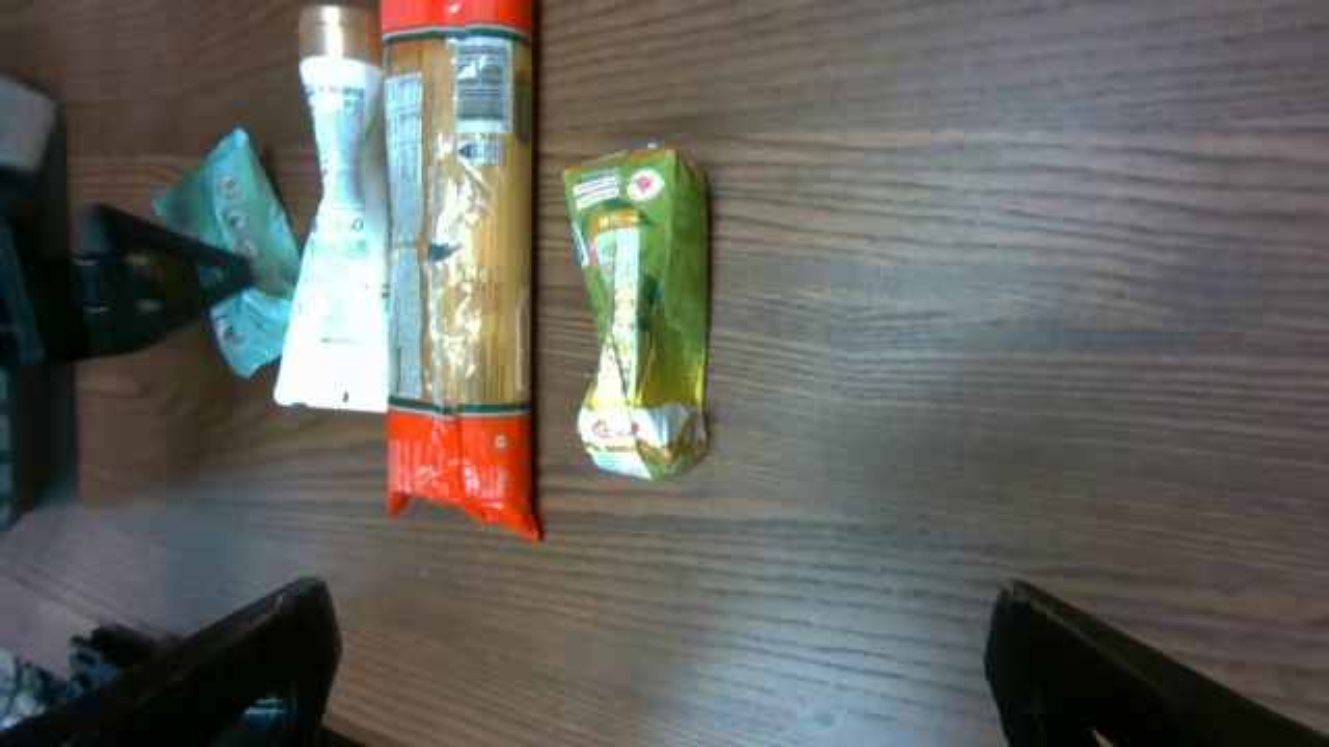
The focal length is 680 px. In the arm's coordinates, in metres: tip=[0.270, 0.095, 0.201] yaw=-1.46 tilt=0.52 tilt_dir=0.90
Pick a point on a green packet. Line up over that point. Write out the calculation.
Green packet: pixel (634, 189)
Spot straight below the gripper: (846, 419)
Error right in the picture ≈ -0.081 m
Error up in the picture ≈ 0.096 m
Picture right, in the arm's axes = (cos(yaw), sin(yaw)) = (cos(-1.46), sin(-1.46)) = (0.111, -0.994)
Picture up, in the arm's axes = (-sin(yaw), cos(yaw)) = (0.994, 0.111)
Move = error right × picture right + error up × picture up = -0.081 × (0.111, -0.994) + 0.096 × (0.994, 0.111) = (0.086, 0.091) m
Goal = tip + move = (0.270, 0.095) + (0.086, 0.091) = (0.356, 0.186) m
Length of the move = √(0.086² + 0.091²) = 0.125 m
Lined up to begin with (within 0.02 m)? 0.125 ≥ 0.02, so no
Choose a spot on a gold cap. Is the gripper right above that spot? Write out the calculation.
Gold cap: pixel (339, 30)
Spot straight below the gripper: (846, 419)
Error right in the picture ≈ -0.249 m
Error up in the picture ≈ 0.190 m
Picture right, in the arm's axes = (cos(yaw), sin(yaw)) = (cos(-1.46), sin(-1.46)) = (0.111, -0.994)
Picture up, in the arm's axes = (-sin(yaw), cos(yaw)) = (0.994, 0.111)
Move = error right × picture right + error up × picture up = -0.249 × (0.111, -0.994) + 0.190 × (0.994, 0.111) = (0.161, 0.269) m
Goal = tip + move = (0.270, 0.095) + (0.161, 0.269) = (0.431, 0.364) m
Length of the move = √(0.161² + 0.269²) = 0.313 m
Lined up (within 0.02 m)? 0.313 ≥ 0.02, so no
